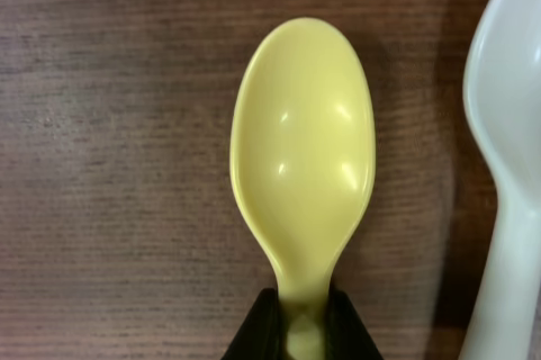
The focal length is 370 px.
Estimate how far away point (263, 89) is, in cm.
8.1
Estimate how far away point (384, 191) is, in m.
0.092
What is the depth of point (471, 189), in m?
0.091
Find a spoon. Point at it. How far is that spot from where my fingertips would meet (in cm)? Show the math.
Where the fingertips would meet: at (301, 307), depth ≈ 9.5 cm
Spoon: at (301, 131), depth ≈ 8.2 cm
Forward = object depth - fingertip depth = 8.2 - 9.5 = -1.3 cm
Right of the fingertips ≈ 0.0 cm
Down from the fingertips ≈ -4.4 cm
Straight-line distance = √(forward² + right² + down²) = √((-1.3)² + 0.0² + (-4.4)²) = 4.6 cm
